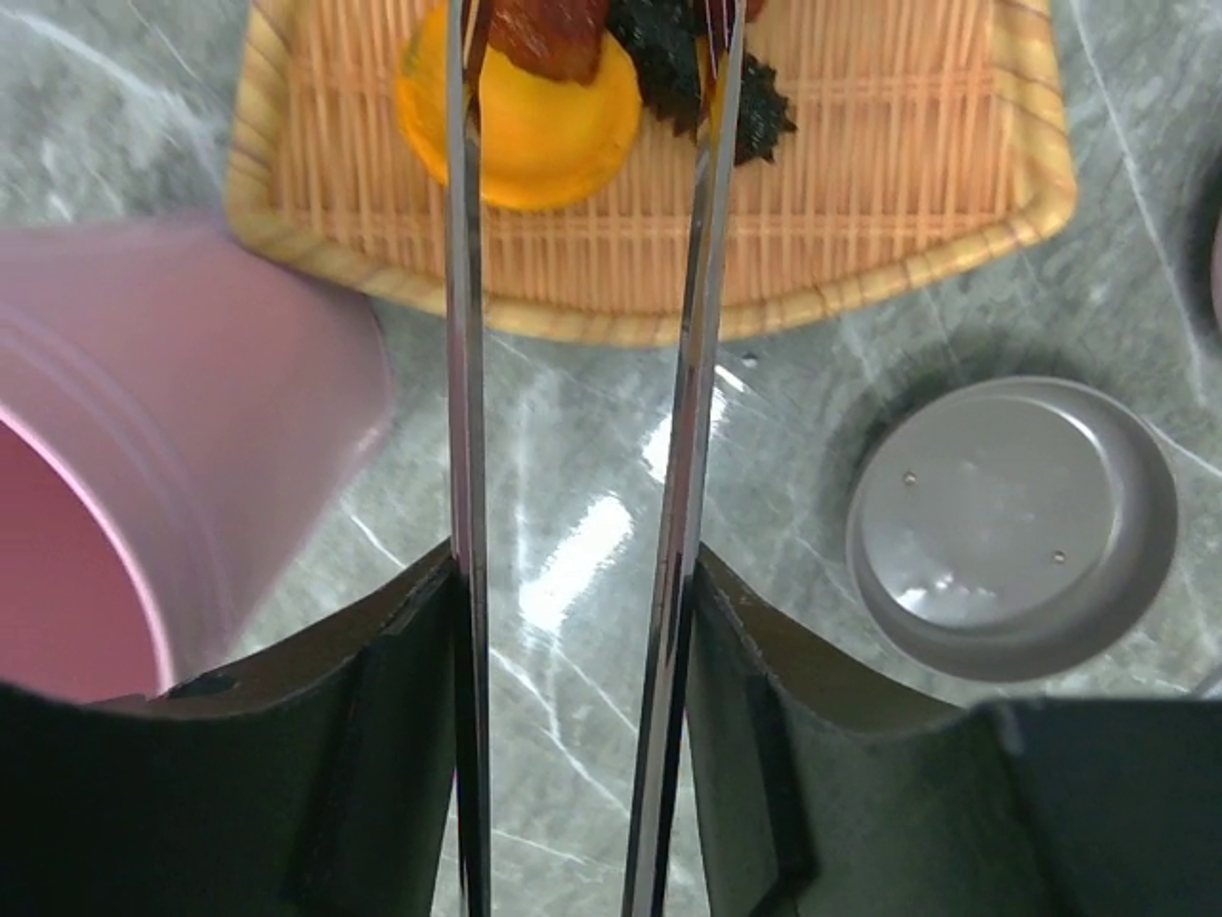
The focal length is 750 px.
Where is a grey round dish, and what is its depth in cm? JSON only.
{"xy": [1012, 554], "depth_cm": 28.0}
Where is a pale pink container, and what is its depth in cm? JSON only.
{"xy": [182, 409], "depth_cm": 13.0}
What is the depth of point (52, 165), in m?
0.226
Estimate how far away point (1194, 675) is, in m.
0.321
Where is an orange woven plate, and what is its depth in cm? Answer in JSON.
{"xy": [898, 213], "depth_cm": 22.2}
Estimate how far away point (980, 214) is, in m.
0.214
